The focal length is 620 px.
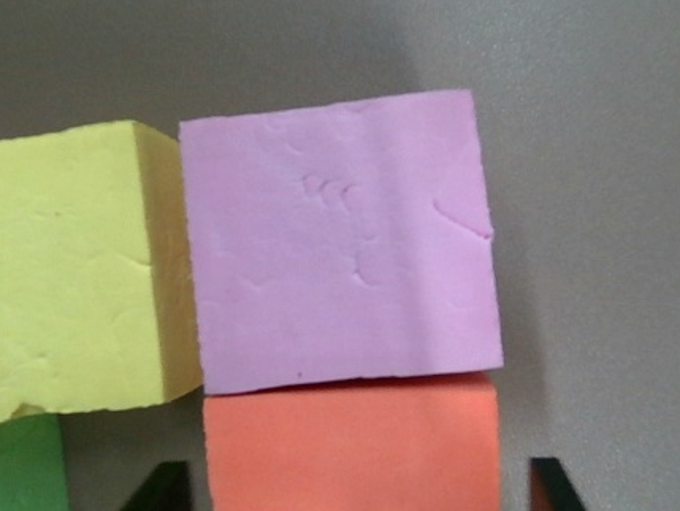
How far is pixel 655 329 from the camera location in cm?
17.6

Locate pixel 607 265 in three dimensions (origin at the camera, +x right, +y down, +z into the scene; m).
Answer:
(0.081, 0.003, 0.178)

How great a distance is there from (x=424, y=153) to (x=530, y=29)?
83 mm

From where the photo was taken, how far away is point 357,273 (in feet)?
0.422

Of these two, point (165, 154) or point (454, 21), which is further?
point (454, 21)

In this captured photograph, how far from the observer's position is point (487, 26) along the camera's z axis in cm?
18.5

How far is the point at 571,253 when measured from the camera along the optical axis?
0.589 ft

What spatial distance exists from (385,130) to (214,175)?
38 millimetres

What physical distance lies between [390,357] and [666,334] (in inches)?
3.93

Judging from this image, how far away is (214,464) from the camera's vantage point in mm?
130

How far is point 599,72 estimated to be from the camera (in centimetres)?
18.0

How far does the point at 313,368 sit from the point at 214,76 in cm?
10.8

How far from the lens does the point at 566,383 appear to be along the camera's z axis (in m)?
0.178

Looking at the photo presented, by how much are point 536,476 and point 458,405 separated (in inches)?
1.21

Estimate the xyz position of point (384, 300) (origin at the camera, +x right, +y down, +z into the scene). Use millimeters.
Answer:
(9, 9, 128)

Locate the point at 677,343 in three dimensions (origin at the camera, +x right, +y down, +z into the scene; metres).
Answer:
(0.101, 0.027, 0.175)

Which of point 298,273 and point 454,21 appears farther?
point 454,21

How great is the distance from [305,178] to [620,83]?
111 mm

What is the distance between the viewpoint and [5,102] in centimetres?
20.4

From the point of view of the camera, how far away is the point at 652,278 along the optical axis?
176 mm

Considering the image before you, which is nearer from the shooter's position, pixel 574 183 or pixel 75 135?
pixel 75 135
